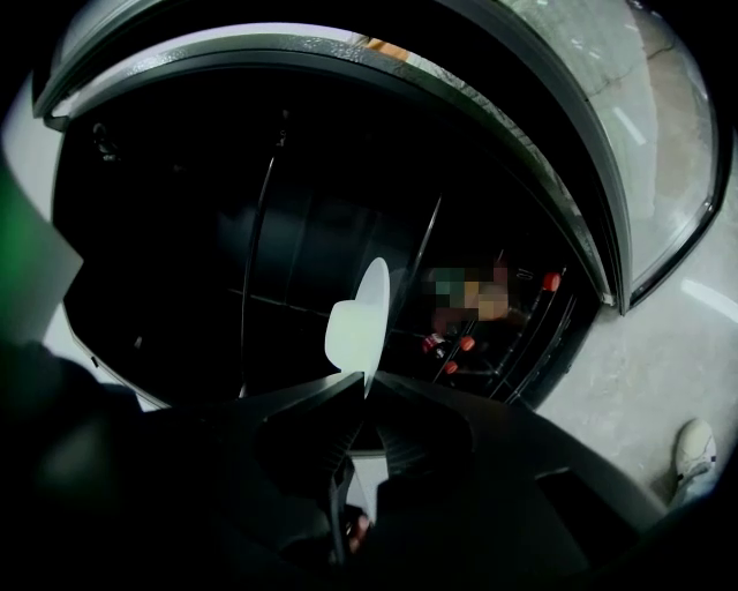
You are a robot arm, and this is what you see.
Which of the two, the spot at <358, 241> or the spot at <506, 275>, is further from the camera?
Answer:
The spot at <358, 241>
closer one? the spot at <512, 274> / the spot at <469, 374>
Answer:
The spot at <512, 274>
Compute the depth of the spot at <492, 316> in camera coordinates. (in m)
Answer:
About 0.282 metres
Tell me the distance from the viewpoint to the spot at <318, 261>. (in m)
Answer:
About 0.383 metres
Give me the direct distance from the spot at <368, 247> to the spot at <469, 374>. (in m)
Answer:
About 0.384 metres
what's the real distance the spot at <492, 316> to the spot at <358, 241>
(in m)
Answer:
About 0.312 metres
